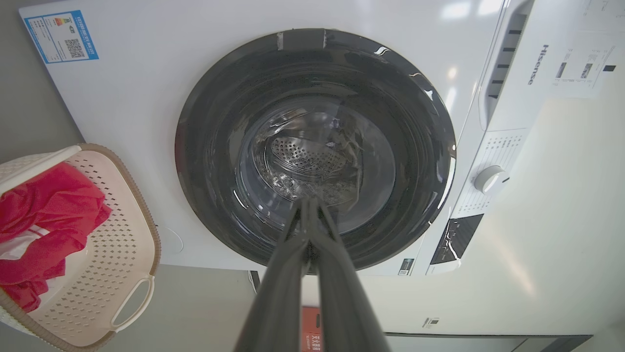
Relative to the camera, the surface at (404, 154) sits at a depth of 399 millimetres.
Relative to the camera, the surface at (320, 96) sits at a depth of 379 millimetres.
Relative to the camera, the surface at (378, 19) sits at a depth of 313 millimetres.
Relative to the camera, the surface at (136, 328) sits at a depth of 604 millimetres.
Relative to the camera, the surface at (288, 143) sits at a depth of 467 millimetres.
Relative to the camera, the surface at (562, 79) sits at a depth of 355 millimetres.
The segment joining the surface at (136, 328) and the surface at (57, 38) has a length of 684 millimetres.
